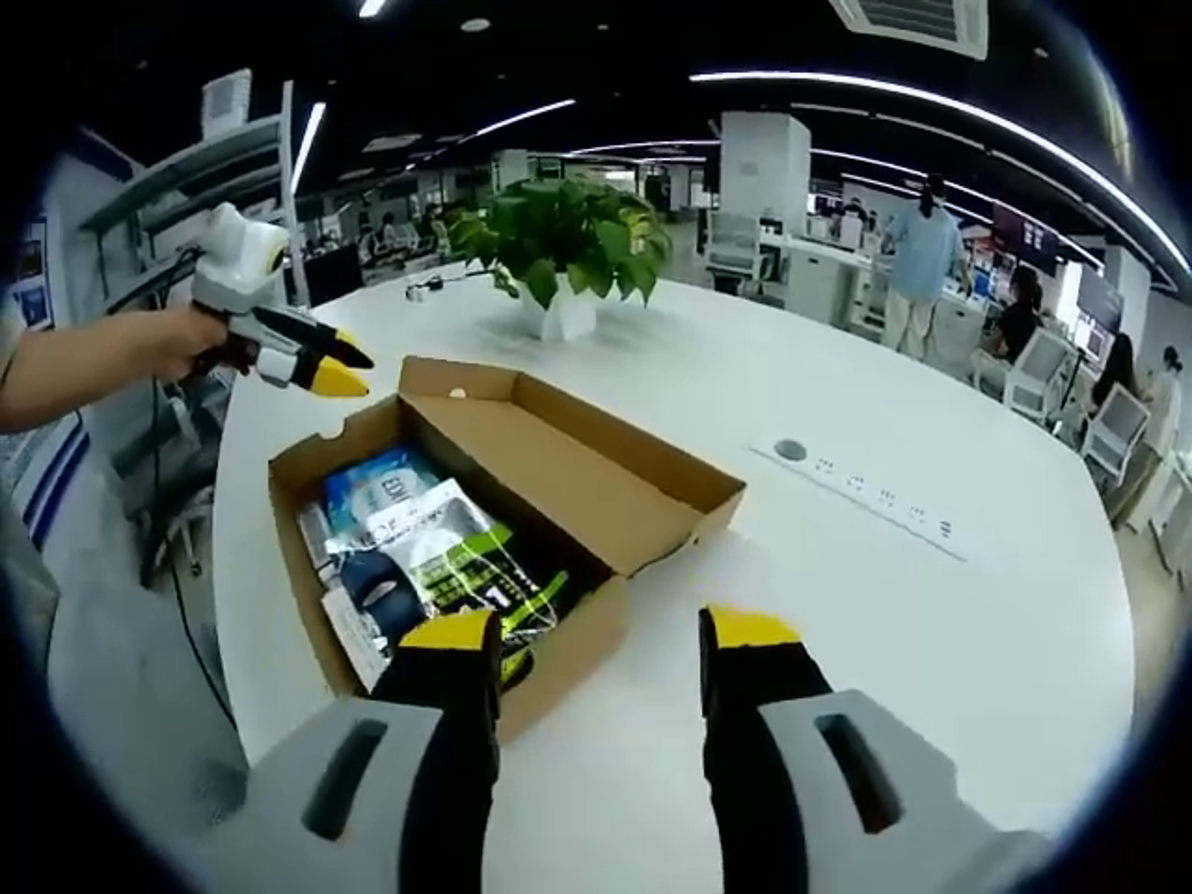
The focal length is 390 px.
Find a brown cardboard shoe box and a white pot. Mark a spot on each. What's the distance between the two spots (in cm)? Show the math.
Brown cardboard shoe box: at (609, 498), depth ≈ 29.4 cm
White pot: at (568, 317), depth ≈ 66.5 cm
Gap in the image plane ≈ 26.6 cm
Depth gap = 66.5 − 29.4 = 37.1 cm
Total distance = √(gap in the image plane² + depth gap²) = √(26.6² + 37.1²) = 45.7 cm
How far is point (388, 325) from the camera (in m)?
0.854
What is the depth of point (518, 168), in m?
5.387
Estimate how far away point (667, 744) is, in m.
0.180
